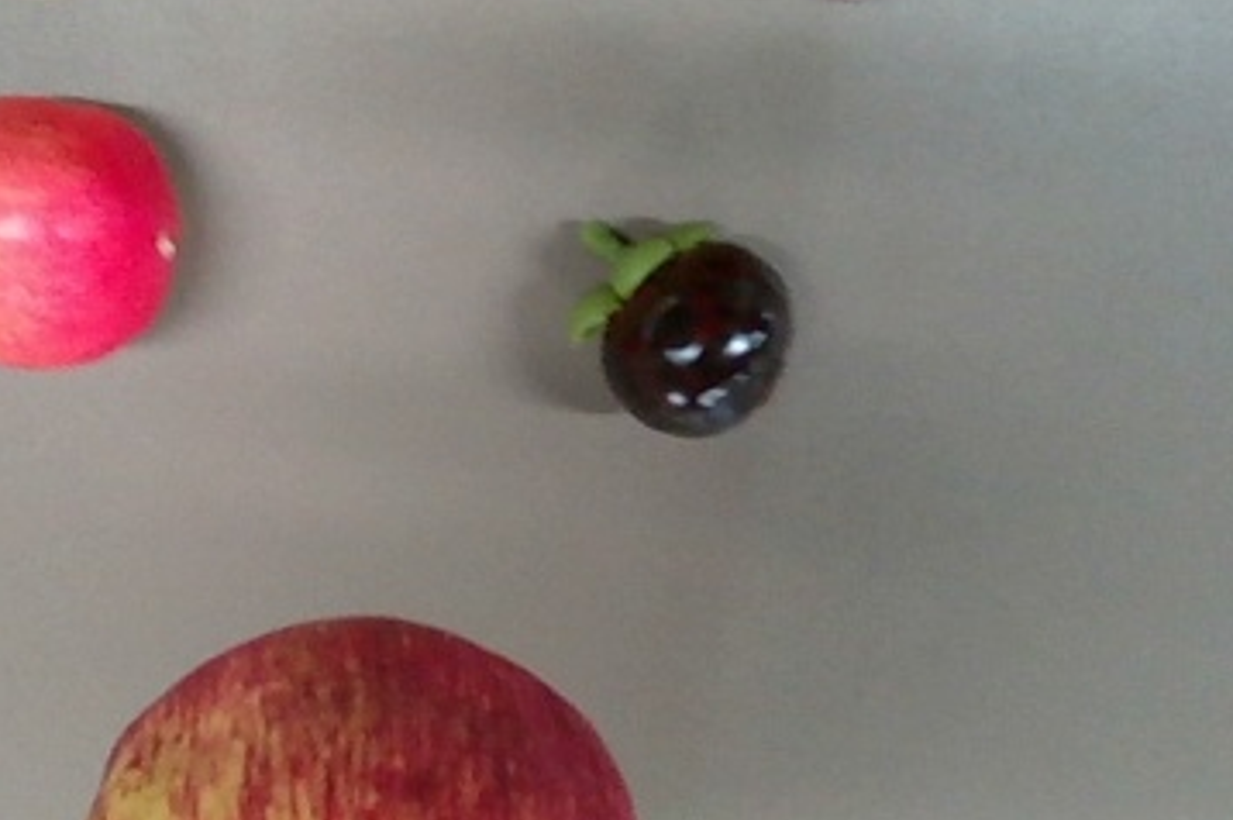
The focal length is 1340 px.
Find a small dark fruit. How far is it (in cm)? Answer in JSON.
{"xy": [687, 315], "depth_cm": 39.1}
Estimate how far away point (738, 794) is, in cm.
51.2
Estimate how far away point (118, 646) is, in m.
0.471
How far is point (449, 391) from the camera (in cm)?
44.5
